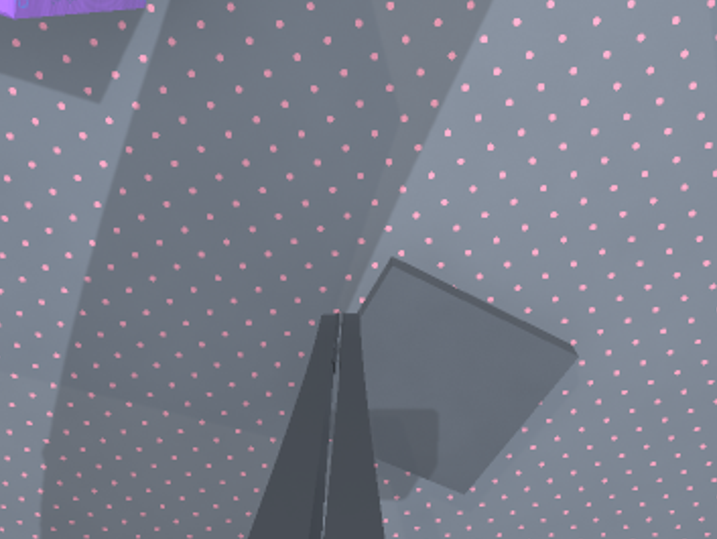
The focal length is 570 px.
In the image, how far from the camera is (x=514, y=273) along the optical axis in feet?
0.67

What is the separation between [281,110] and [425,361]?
102 mm

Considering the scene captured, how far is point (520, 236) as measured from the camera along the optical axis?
0.20 meters

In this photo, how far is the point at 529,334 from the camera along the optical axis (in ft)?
0.68

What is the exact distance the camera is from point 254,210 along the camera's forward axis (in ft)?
0.64

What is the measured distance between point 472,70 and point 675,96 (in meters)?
0.07

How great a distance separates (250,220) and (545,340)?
0.372 ft

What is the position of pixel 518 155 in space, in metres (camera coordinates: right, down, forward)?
(0.053, -0.037, 0.186)

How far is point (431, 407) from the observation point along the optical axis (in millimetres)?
222

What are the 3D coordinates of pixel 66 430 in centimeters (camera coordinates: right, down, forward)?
(-12.0, 6.6, 24.0)

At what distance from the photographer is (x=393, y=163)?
0.19 metres

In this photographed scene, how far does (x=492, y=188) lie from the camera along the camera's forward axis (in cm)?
19.1

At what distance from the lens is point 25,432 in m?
0.24
